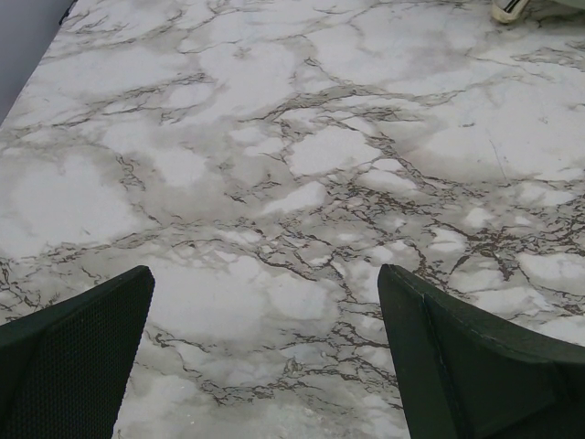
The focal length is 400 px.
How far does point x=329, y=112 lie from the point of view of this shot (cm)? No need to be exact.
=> 28 centimetres
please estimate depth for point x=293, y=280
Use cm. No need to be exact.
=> 21 centimetres
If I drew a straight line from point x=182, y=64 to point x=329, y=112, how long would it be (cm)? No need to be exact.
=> 14 centimetres
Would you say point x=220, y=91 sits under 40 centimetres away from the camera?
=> Yep
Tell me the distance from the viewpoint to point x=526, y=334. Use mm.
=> 84 millimetres
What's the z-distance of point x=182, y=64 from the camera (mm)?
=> 330 millimetres
